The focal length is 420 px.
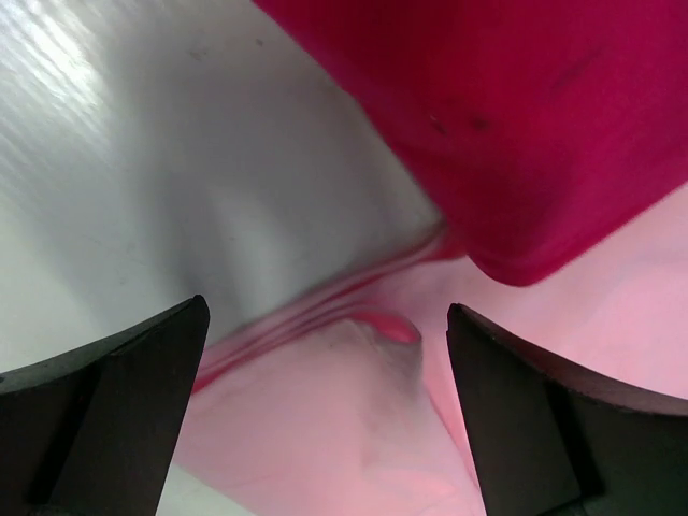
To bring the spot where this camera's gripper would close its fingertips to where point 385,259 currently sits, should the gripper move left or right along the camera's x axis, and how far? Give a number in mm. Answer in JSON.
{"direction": "right", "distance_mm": 22}

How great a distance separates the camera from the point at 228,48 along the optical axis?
0.110 meters

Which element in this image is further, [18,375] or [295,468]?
[295,468]

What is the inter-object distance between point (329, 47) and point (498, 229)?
0.062m

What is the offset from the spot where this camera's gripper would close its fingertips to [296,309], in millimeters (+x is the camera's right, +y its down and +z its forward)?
(-12, 1, 18)

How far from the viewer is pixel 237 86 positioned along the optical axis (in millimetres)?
115

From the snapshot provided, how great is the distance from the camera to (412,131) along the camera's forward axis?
9.5 cm

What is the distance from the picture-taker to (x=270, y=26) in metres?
0.108

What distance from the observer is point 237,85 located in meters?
0.115

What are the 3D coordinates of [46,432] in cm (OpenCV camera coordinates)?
(-5.0, 2.9, 7.0)

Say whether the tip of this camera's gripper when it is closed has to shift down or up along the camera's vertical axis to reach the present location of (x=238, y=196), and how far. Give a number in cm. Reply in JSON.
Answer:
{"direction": "up", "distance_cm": 3.8}

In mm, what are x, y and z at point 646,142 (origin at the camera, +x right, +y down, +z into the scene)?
(69, -27, 95)

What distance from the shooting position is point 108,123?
11.4 centimetres

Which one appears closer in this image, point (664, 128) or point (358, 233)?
point (664, 128)

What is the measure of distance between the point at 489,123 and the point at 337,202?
0.068m

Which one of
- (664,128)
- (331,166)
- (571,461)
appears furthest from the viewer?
(331,166)

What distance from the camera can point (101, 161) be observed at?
0.394 ft

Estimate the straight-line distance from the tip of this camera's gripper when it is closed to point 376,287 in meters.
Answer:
0.028

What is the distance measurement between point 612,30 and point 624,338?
0.199 m

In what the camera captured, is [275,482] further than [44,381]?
Yes

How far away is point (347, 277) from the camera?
163 millimetres

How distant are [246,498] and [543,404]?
0.730ft

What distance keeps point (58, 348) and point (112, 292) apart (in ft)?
0.115

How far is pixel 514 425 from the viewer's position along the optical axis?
9.1 cm

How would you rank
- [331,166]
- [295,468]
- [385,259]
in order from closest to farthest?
[331,166]
[385,259]
[295,468]

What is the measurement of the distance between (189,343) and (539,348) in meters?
0.101

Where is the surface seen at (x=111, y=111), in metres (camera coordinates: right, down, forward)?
(-0.063, -0.040, 0.113)
